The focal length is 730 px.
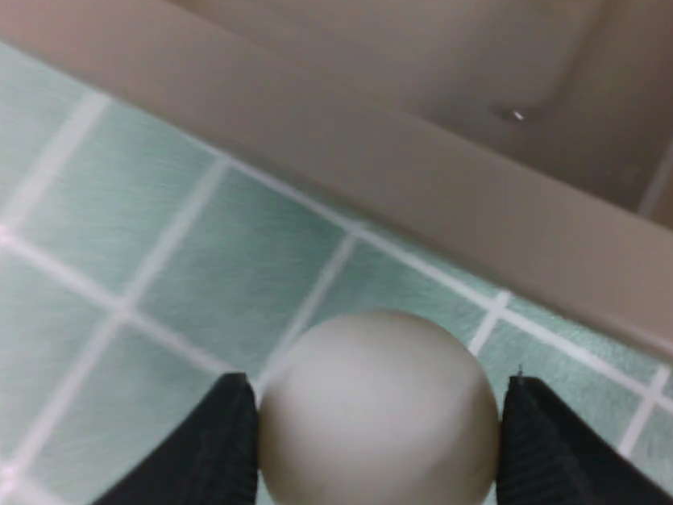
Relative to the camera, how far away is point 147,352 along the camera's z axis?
169 mm

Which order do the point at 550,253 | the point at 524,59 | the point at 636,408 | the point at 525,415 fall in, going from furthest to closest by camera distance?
the point at 524,59
the point at 636,408
the point at 525,415
the point at 550,253

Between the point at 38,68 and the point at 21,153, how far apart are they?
0.93 inches

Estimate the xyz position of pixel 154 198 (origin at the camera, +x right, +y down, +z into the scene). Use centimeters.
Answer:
(-4.4, -1.3, 17.9)

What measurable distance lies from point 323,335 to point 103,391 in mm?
76

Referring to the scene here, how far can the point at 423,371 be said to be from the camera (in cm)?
10.8

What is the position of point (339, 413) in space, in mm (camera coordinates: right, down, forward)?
(0, 23, 104)

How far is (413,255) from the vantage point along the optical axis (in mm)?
168

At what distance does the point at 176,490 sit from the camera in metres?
0.083

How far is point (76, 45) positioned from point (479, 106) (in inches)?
4.42

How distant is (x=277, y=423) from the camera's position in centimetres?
10.8

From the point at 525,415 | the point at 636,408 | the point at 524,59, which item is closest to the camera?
the point at 525,415

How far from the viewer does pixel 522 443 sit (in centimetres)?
10.2

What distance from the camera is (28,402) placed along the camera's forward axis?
0.556 ft

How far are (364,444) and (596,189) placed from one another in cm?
9.3

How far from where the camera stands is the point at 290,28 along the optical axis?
184 millimetres

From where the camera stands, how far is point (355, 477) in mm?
101

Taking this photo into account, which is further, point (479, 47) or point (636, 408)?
point (479, 47)

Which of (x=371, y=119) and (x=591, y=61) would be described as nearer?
(x=371, y=119)

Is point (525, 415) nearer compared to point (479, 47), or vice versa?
point (525, 415)

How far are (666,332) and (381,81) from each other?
0.395ft

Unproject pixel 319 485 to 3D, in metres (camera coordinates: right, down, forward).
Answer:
(-0.002, 0.033, 0.102)

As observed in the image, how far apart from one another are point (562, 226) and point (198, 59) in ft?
0.137
